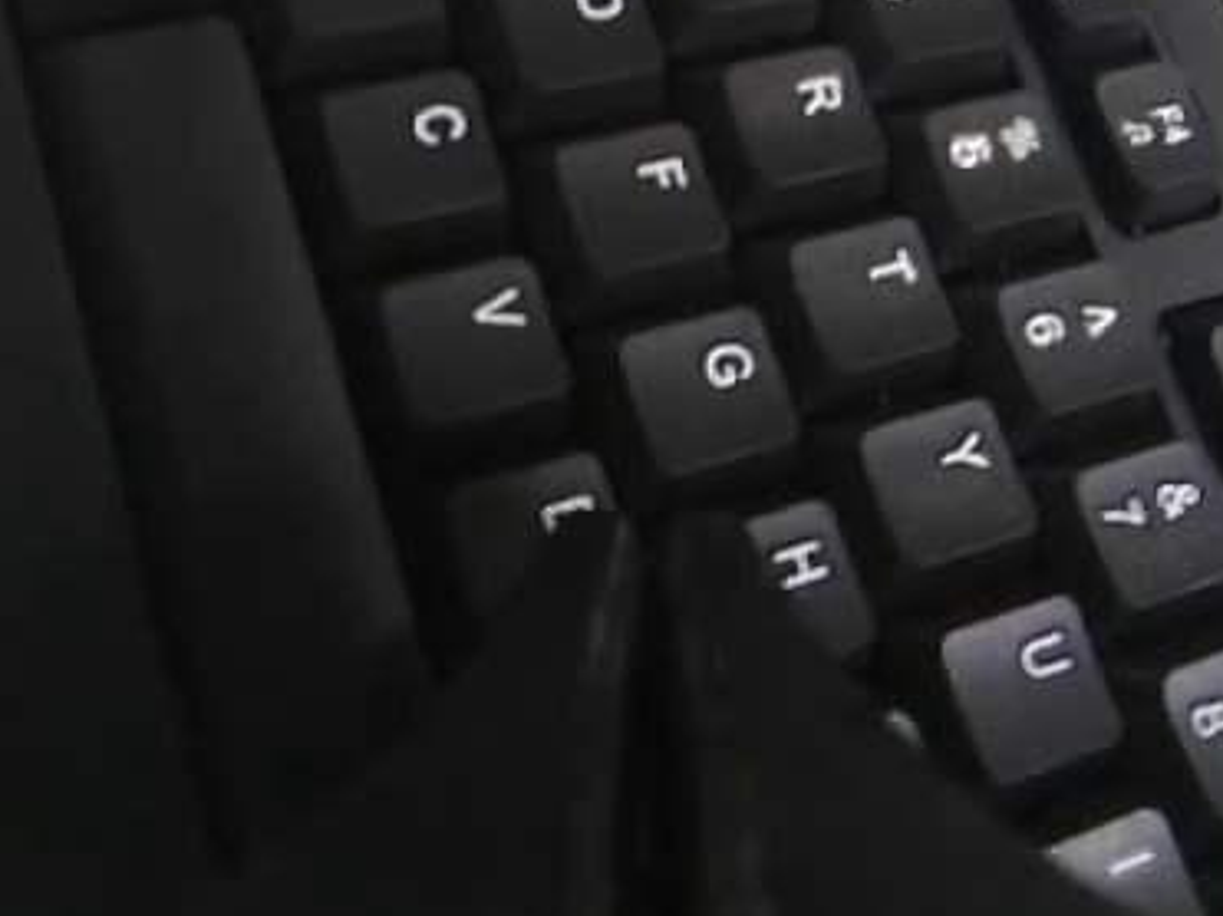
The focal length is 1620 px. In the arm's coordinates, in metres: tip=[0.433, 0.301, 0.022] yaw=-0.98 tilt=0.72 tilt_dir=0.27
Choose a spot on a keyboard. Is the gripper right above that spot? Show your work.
Keyboard: at (456, 44)
Where the gripper would land: (593, 724)
Offset right in the picture ≈ -0.013 m
Offset up in the picture ≈ 0.063 m
Picture right, in the arm's axes = (cos(yaw), sin(yaw)) = (cos(-0.98), sin(-0.98)) = (0.557, -0.830)
Picture up, in the arm's axes = (-sin(yaw), cos(yaw)) = (0.830, 0.557)
Move = offset right × picture right + offset up × picture up = -0.013 × (0.557, -0.830) + 0.063 × (0.830, 0.557) = (0.045, 0.046) m
Target = tip + move = (0.433, 0.301) + (0.045, 0.046) = (0.478, 0.347) m
Distance to move = √(0.045² + 0.046²) = 0.064 m
Lined up (within 0.02 m)? 0.064 ≥ 0.02, so no
